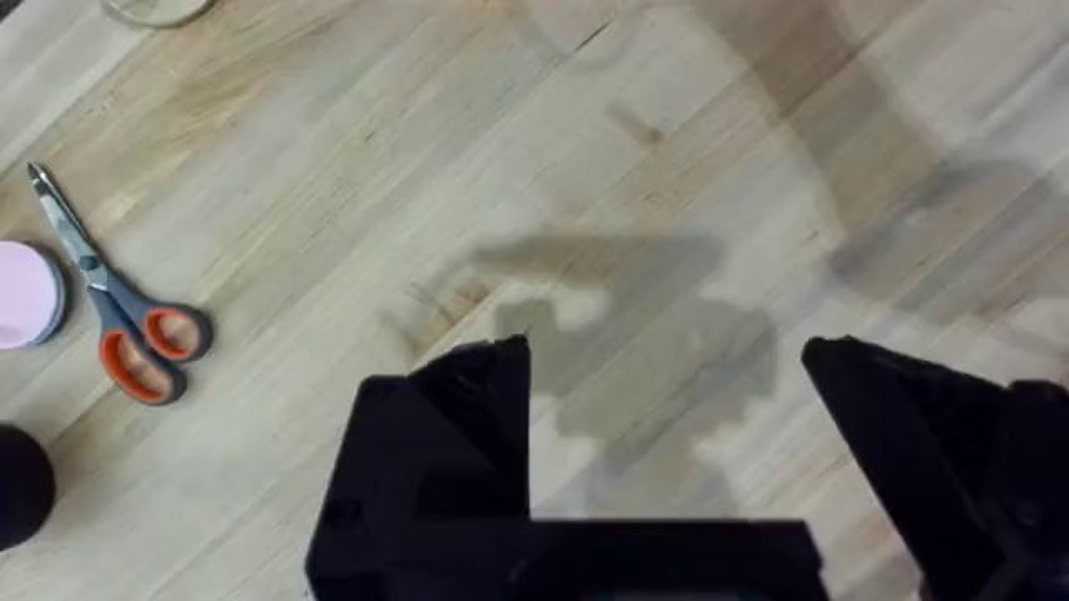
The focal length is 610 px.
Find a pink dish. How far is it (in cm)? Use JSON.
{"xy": [25, 292], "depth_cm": 45.4}
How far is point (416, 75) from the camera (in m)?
0.445
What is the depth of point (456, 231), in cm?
44.3
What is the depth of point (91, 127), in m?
0.461
